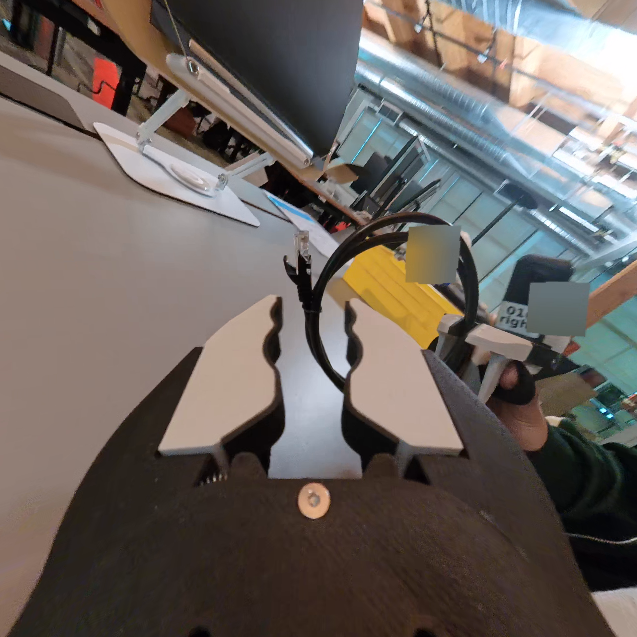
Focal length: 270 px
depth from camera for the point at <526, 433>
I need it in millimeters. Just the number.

244

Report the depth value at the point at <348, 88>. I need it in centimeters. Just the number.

44.2

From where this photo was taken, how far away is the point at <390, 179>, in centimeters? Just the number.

130.8

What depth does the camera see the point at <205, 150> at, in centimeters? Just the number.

393.4

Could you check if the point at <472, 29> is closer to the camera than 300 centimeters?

no

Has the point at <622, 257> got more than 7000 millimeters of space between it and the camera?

no

